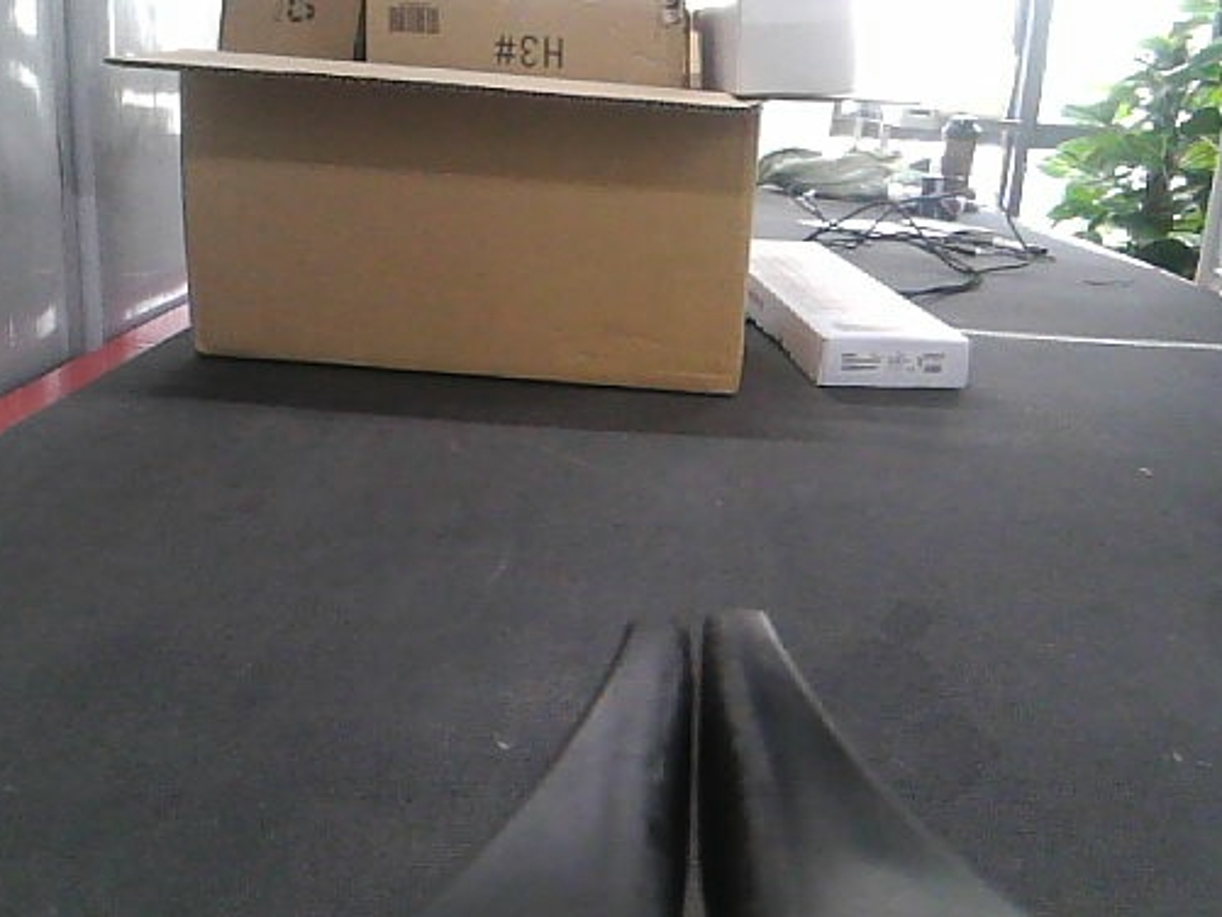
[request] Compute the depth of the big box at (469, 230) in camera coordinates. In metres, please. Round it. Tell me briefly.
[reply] The distance between the lens and the big box at (469, 230) is 0.95 m.
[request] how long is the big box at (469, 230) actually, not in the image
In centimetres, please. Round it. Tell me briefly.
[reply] Along its longest axis, the big box at (469, 230) measures 44 cm.
